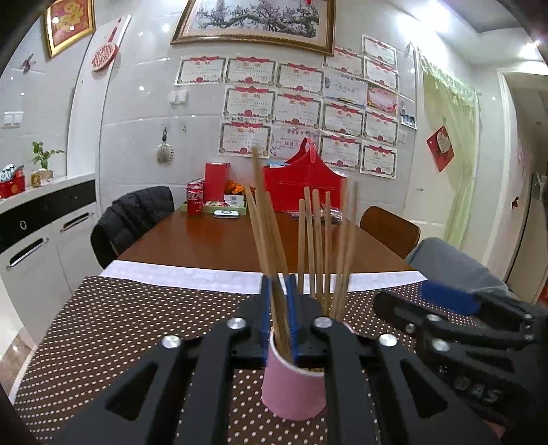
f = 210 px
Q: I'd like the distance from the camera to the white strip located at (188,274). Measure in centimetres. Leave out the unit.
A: 40.4
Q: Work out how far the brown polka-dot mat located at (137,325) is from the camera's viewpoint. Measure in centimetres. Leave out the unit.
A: 24.5
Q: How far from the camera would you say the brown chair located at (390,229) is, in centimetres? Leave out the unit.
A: 86.9
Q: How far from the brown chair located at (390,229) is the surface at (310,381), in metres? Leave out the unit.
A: 0.904
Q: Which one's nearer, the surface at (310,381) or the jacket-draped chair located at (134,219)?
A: surface at (310,381)
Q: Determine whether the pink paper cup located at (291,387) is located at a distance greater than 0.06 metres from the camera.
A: yes
